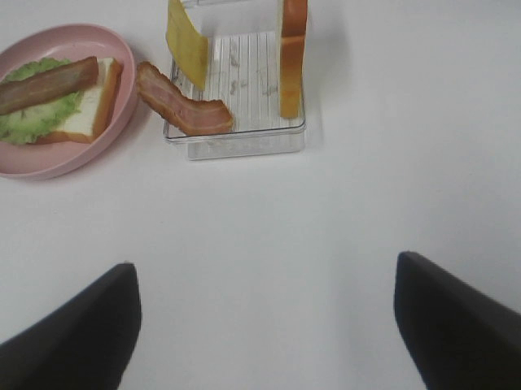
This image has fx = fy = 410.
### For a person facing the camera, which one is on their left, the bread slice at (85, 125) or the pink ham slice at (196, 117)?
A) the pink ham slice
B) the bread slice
A) the pink ham slice

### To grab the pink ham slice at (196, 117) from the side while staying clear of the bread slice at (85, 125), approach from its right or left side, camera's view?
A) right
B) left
A) right

